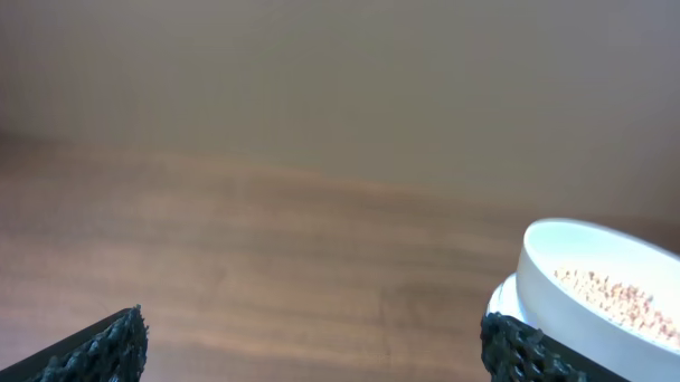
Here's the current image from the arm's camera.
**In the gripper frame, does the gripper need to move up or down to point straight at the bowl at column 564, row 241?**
down

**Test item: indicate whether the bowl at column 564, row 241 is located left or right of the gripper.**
right

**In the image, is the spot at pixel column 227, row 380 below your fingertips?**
yes

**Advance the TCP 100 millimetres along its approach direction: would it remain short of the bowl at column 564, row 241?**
yes

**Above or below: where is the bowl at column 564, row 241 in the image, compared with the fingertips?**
above

